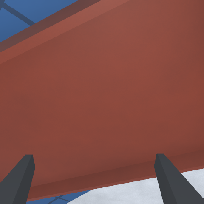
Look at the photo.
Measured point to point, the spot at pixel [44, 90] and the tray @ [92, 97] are 36 millimeters apart.
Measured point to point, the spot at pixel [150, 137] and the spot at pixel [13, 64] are 127 millimeters apart.
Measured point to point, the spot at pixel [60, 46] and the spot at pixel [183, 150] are 150 millimeters apart.
